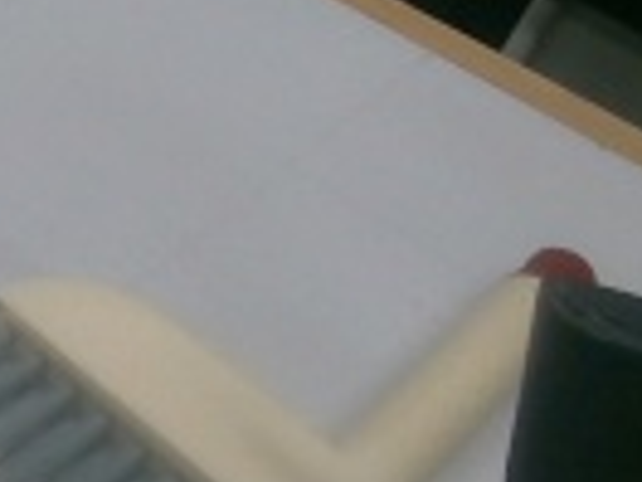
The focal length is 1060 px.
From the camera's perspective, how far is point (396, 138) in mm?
409

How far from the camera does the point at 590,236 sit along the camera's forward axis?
1.343ft

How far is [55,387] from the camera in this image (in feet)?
0.756

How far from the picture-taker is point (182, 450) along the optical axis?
0.727ft

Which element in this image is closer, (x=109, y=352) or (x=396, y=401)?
(x=109, y=352)

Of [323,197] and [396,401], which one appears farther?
[323,197]

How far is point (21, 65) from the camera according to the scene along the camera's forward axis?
0.345 metres

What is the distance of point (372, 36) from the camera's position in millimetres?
477

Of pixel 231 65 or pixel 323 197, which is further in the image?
pixel 231 65

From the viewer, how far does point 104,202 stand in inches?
11.93

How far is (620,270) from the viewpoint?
15.60 inches

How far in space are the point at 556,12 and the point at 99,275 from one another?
154.1cm

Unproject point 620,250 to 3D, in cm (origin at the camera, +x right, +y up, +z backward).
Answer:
(10.2, -0.4, -40.9)

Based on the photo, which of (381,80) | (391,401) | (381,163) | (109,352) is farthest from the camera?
(381,80)

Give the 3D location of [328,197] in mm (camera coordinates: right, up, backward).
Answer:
(1, 14, -356)

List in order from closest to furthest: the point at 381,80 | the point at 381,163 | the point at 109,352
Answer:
the point at 109,352 < the point at 381,163 < the point at 381,80

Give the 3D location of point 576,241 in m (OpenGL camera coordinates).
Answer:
(0.085, -0.001, -0.401)

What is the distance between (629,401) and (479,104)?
1.237ft

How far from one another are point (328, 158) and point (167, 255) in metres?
0.099

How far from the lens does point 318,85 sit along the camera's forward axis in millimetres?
418

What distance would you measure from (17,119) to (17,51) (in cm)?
4.4

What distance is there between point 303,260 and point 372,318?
27 mm

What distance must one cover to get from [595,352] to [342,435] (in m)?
0.180
